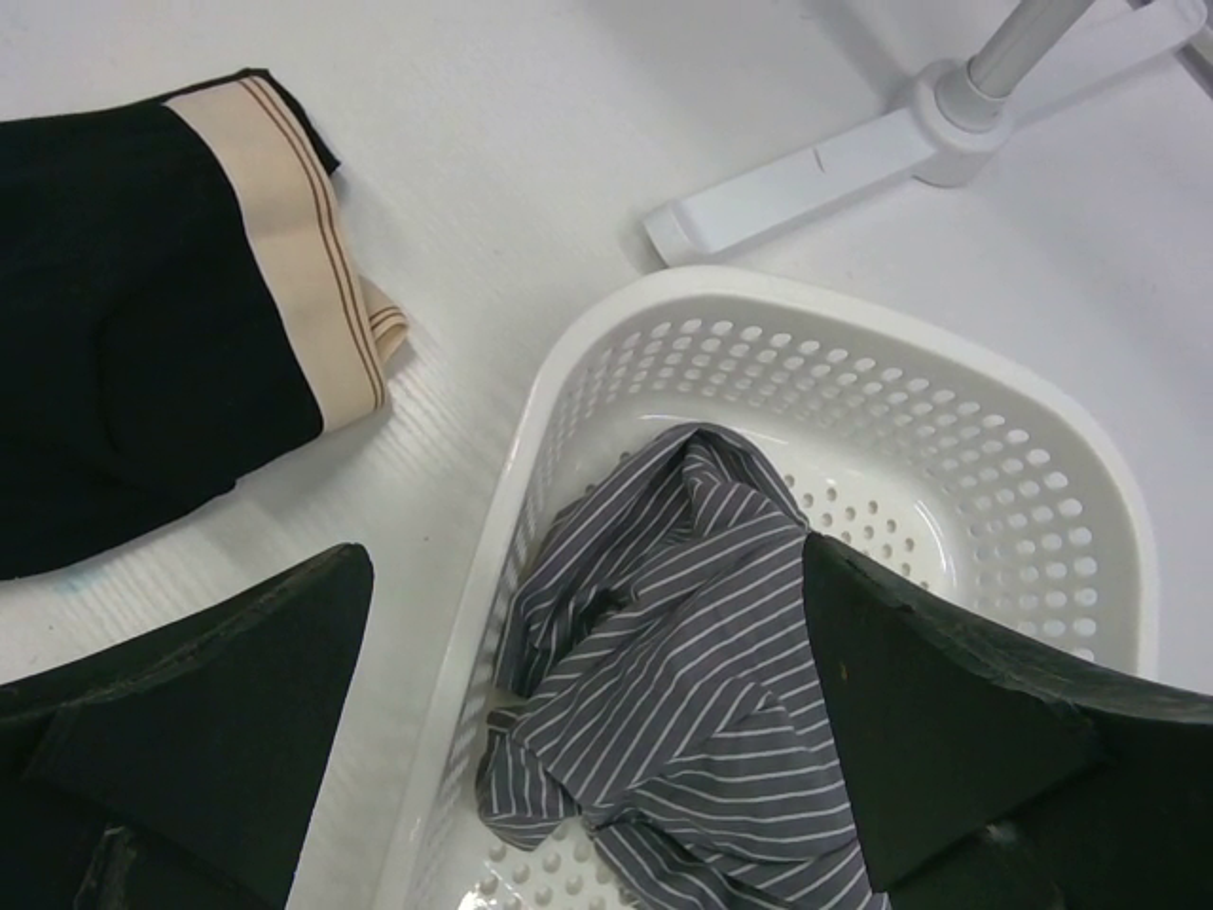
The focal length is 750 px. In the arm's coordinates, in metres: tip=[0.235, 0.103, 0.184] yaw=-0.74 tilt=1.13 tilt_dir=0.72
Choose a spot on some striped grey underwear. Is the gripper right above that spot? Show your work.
Striped grey underwear: pixel (671, 725)
Where the gripper would land: (516, 601)
Gap right in the image ≈ 0.046 m
Gap up in the image ≈ -0.041 m
Image right, in the arm's axes = (cos(yaw), sin(yaw)) = (cos(-0.74), sin(-0.74)) = (0.738, -0.674)
Image up, in the arm's axes = (-sin(yaw), cos(yaw)) = (0.674, 0.738)
Move = gap right · image right + gap up · image up = 0.046 · (0.738, -0.674) + (-0.041) · (0.674, 0.738) = (0.006, -0.061) m
Goal = tip + move = (0.235, 0.103) + (0.006, -0.061) = (0.241, 0.042) m
Length of the move = √(0.006² + (-0.061)²) = 0.061 m
Lined up (within 0.02 m)? 0.061 ≥ 0.02, so no
